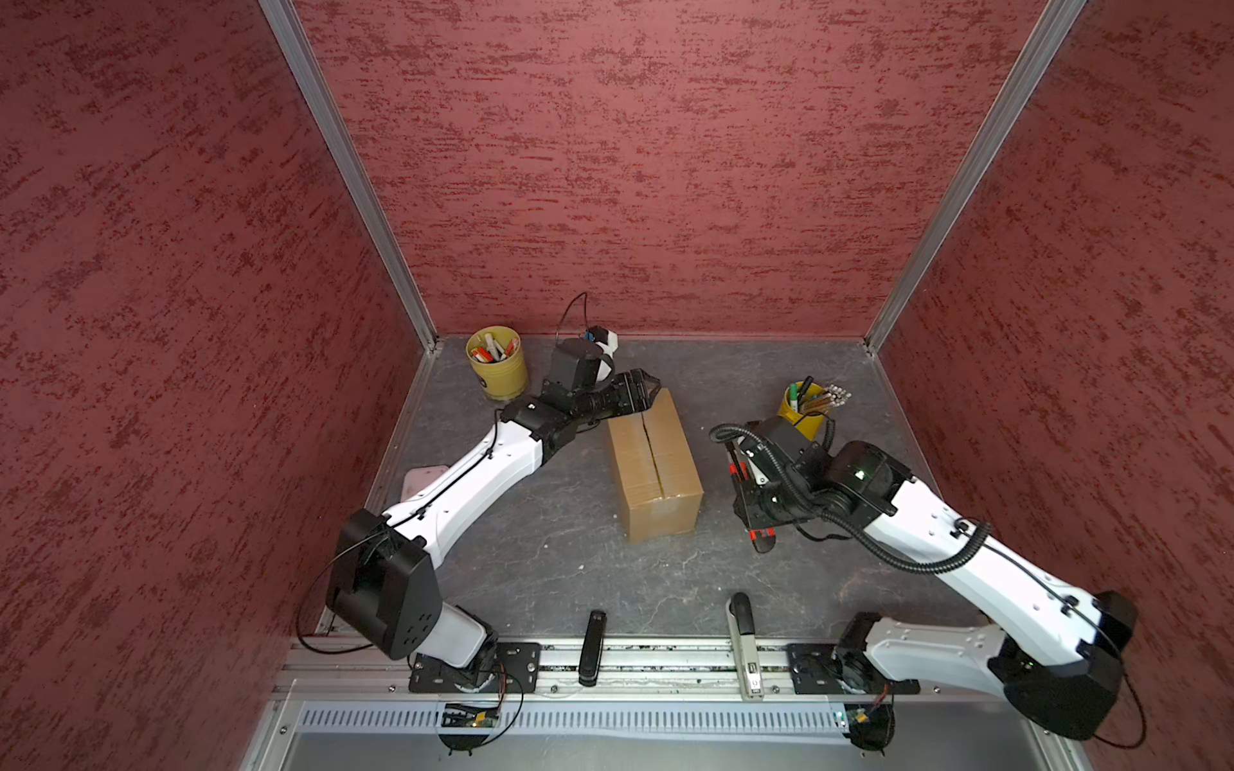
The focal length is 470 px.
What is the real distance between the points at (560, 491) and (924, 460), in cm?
82.8
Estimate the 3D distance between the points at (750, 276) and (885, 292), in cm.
35.3
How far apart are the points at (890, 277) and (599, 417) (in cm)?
85.5
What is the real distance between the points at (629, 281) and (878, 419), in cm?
66.9
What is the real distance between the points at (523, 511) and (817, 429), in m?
0.640
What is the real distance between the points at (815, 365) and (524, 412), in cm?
85.3
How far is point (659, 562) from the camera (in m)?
0.869
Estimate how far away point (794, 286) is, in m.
1.136
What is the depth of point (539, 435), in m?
0.560
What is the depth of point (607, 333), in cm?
75.1
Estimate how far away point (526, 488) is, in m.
0.959
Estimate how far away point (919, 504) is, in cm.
46.0
